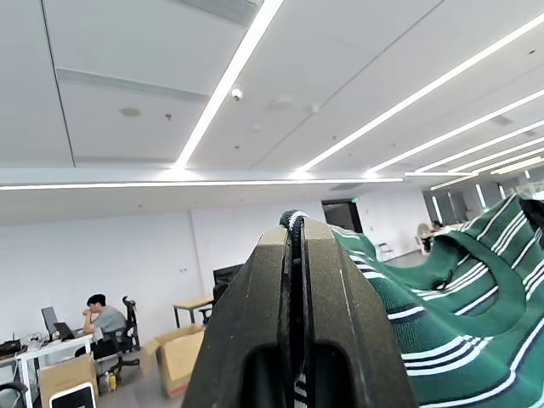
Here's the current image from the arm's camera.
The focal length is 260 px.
Q1. is the spot at pixel x=510, y=335 nearer to camera compared to the spot at pixel x=265, y=256
(yes/no)
A1. No

Q2. distance from camera to the spot at pixel x=359, y=301, in centimeters?
A2. 6cm

Q3. How far away from the viewer does the striped fabric at x=442, y=280 sit, in centimeters? Write not visible for anything that's not in the picture.
A3. 17cm

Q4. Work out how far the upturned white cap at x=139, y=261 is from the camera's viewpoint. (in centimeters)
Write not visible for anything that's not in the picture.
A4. not visible

